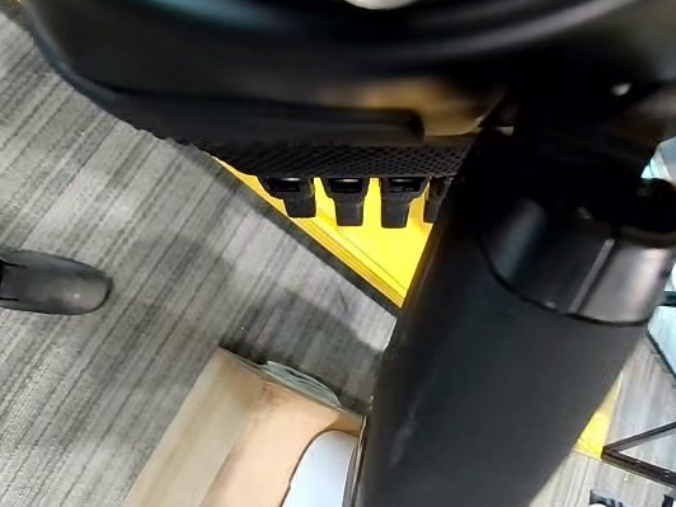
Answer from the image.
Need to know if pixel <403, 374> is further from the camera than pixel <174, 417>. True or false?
False.
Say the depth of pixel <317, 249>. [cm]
66 centimetres.
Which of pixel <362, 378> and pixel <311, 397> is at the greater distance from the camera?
Pixel <362, 378>.
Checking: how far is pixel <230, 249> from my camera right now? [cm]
59 centimetres.
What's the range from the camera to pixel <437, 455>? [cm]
7 centimetres.
